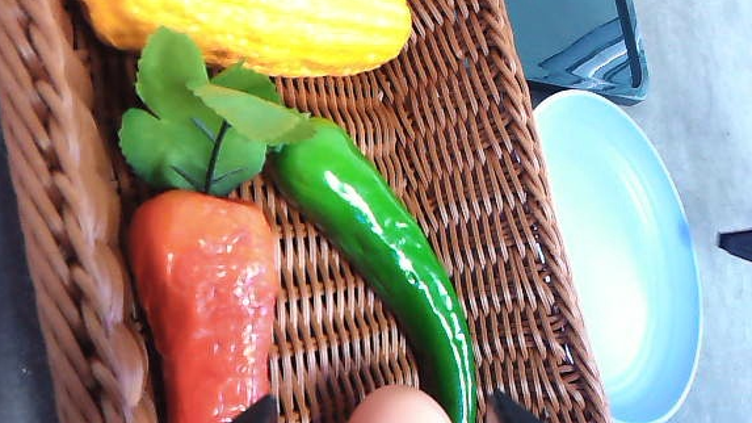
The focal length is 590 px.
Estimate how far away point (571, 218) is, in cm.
37.4
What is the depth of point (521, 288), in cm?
25.9
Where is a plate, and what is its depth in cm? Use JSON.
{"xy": [624, 225], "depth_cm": 41.1}
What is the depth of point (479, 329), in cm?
26.6
